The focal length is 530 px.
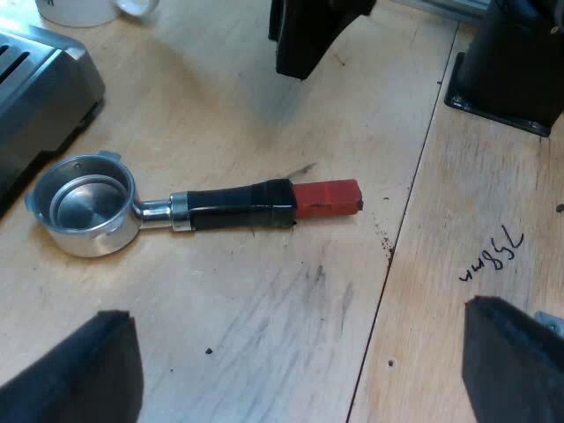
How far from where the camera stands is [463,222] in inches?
15.76

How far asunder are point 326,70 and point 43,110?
0.244m

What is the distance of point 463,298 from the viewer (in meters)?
0.362

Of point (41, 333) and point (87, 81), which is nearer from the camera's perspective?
point (41, 333)

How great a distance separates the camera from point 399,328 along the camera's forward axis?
343 mm

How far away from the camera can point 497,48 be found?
419 millimetres

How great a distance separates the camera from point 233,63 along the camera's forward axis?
47.5cm

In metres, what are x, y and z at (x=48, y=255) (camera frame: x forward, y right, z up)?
(0.342, -0.153, -0.019)

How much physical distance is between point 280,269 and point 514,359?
10.41 inches

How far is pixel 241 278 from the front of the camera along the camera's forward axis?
1.147 ft

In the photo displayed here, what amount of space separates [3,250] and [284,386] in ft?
0.640

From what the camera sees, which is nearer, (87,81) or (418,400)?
(418,400)

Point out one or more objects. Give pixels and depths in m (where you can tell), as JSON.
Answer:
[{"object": "espresso machine", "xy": [35, 88], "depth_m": 0.347}, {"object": "black block", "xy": [511, 62], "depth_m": 0.421}, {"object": "white cup", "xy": [79, 9]}, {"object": "metal holder", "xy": [84, 204], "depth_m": 0.345}]

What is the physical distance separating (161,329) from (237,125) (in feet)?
0.599

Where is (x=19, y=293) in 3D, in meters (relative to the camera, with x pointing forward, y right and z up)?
(0.325, -0.162, -0.041)

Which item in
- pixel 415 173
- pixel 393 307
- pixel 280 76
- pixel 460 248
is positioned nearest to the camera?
pixel 393 307

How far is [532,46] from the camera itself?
15.85 inches

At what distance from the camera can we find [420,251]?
1.247ft
